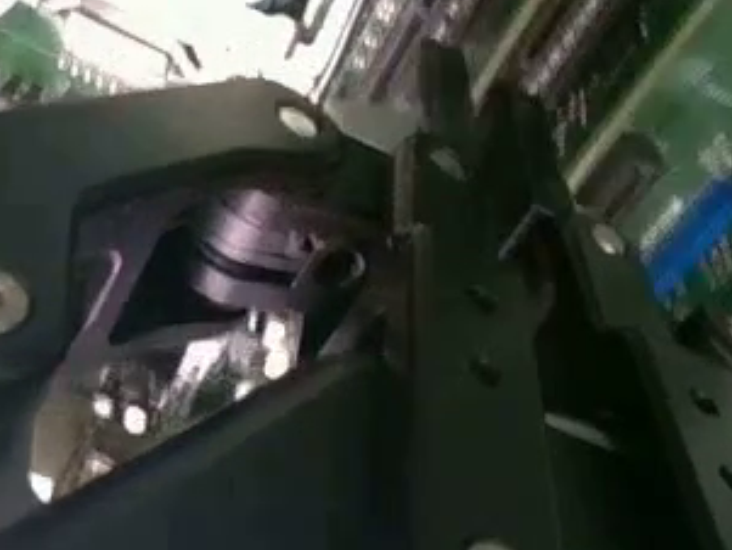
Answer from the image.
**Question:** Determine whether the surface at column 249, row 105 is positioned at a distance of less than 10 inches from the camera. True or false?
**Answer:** true

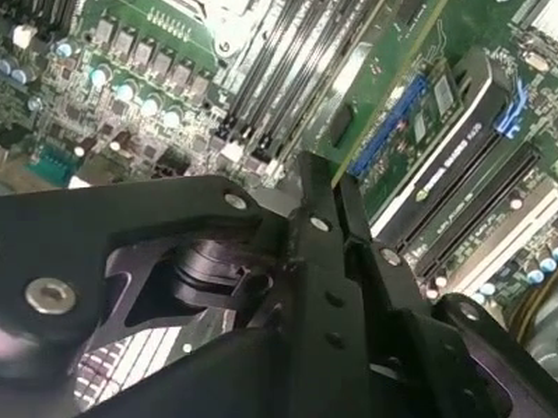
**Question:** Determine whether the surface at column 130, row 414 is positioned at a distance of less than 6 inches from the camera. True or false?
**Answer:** true

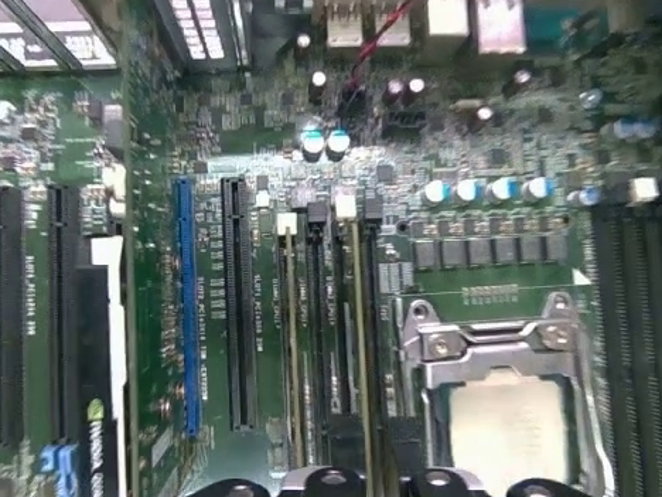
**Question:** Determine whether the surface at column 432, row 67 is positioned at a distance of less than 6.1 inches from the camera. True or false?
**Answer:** false

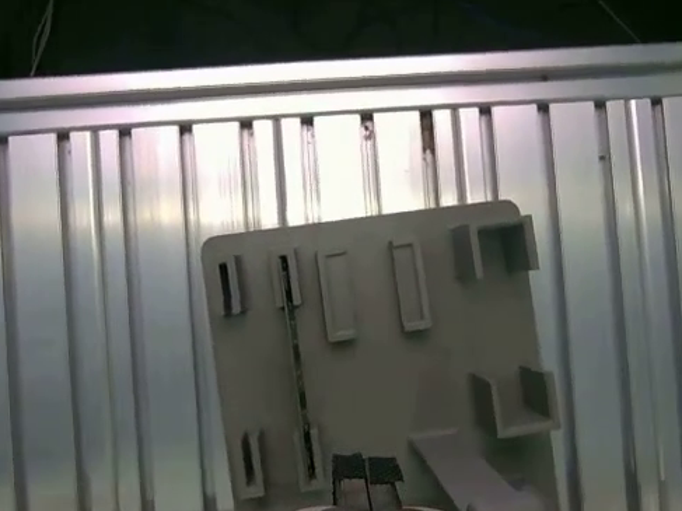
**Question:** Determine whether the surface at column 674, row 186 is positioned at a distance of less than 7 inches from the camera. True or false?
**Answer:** false

